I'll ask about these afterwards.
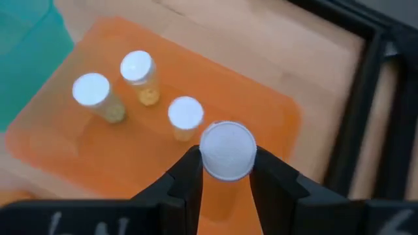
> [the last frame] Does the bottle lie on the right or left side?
Left
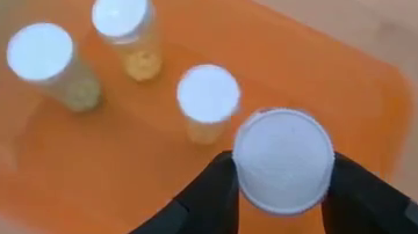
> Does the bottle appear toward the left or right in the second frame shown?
Left
